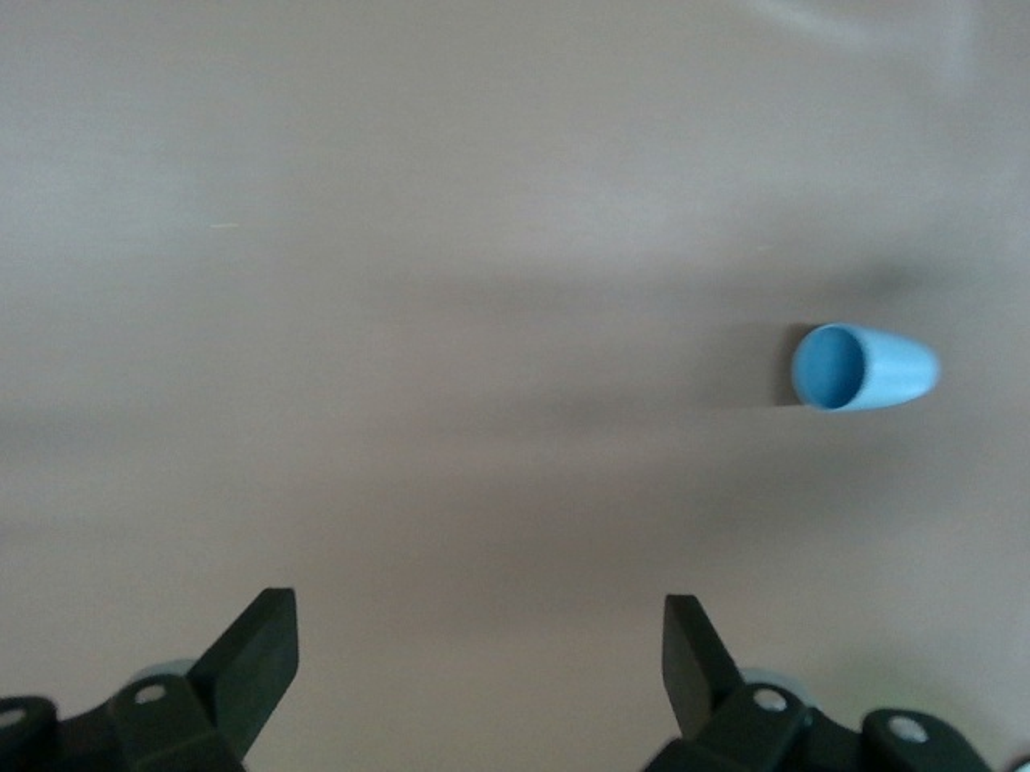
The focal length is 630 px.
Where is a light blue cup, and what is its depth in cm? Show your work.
Location: (848, 365)
Edge pixels: (792, 367), (939, 367)
Apparent size = 939 - 792 = 147 px
True size ≈ 13.3 cm
Distance from the camera = focal length × true size / apparent size = 630 × 13.3 / 147 = 57.0 cm
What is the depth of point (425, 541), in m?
0.511
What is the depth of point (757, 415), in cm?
57.9
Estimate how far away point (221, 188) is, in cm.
41.6
